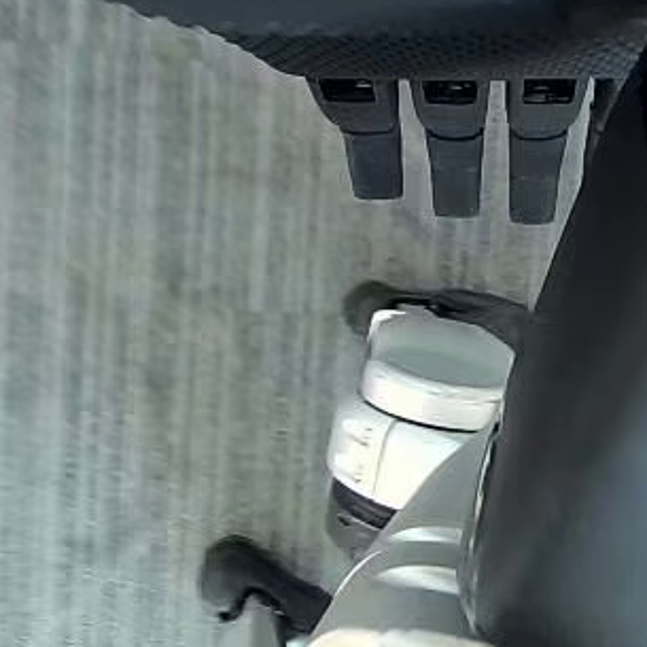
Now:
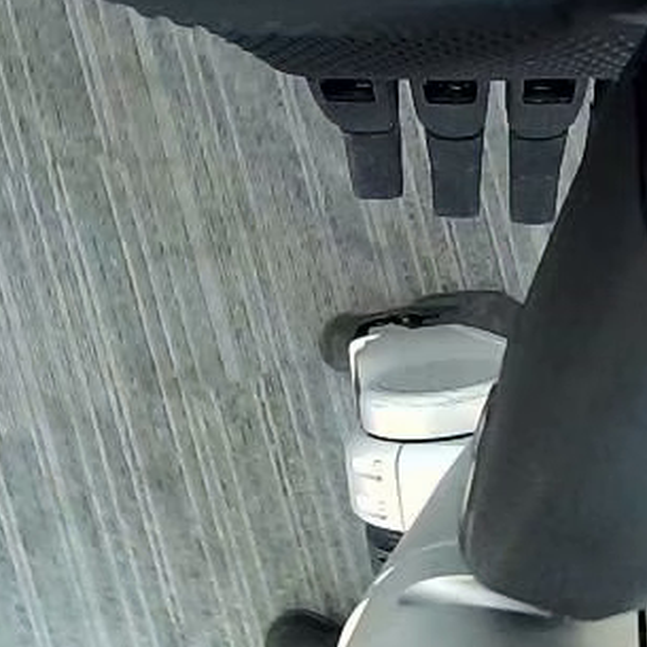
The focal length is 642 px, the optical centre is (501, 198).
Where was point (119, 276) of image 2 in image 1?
[179, 180]
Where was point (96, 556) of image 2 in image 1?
[70, 432]
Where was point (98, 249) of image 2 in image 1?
[166, 148]
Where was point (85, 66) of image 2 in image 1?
out of view
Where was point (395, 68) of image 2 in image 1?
on the gripper
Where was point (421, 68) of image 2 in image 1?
on the gripper
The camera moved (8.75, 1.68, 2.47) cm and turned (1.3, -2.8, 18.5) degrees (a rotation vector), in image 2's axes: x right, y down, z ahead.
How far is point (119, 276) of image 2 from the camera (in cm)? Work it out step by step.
Same point in image 1: (179, 180)
Lens distortion: small
Without the rotation = (179, 180) rotated by (-1.3, 2.8, -18.5) degrees = (229, 291)
Disparity in x = 229 − 119 = 110 px
Pixels from centre = 229 − 501 = -272 px
Depth = (focal length × move right − pixels from centre × move ahead) / disparity = (642 × 8.75 − (-272) × 2.47) / 110 = (5617.5 − (-671.84)) / 110 = 6289.34 / 110 = 57.2 cm
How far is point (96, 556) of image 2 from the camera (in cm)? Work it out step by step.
Same point in image 1: (70, 432)
Lens distortion: small
Without the rotation = (70, 432) rotated by (-1.3, 2.8, -18.5) degrees = (205, 560)
Disparity in x = 205 − 96 = 109 px
Pixels from centre = 205 − 501 = -296 px
Depth = (focal length × move right − pixels from centre × move ahead) / disparity = (642 × 8.75 − (-296) × 2.47) / 109 = (5617.5 − (-731.12)) / 109 = 6348.62 / 109 = 58.2 cm
